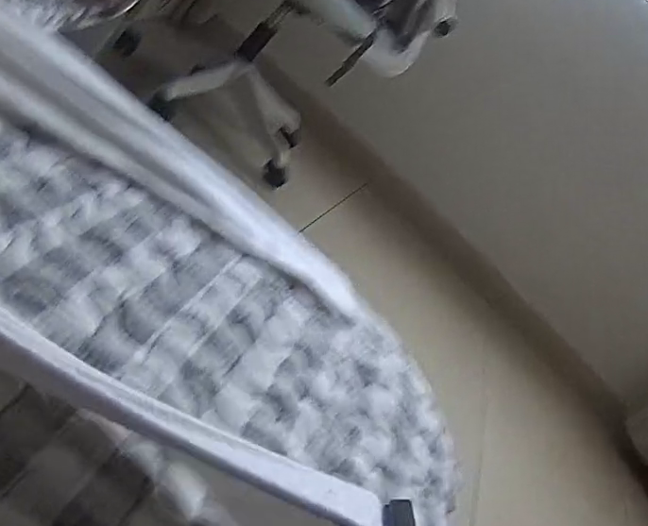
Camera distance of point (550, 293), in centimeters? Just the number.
218.8
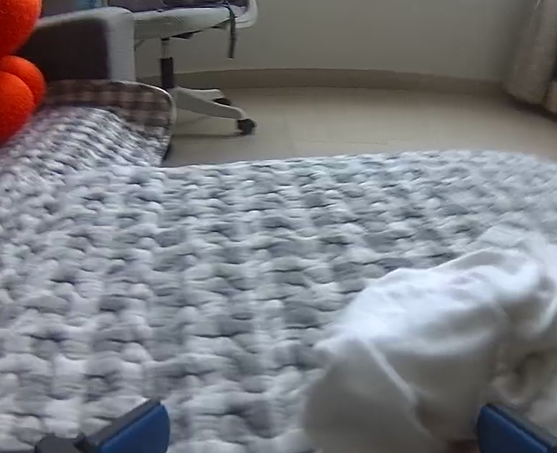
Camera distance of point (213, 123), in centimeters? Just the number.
174.2
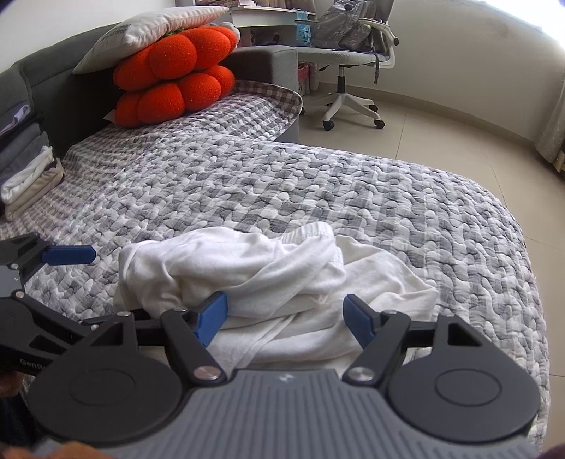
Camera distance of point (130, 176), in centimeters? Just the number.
35.4
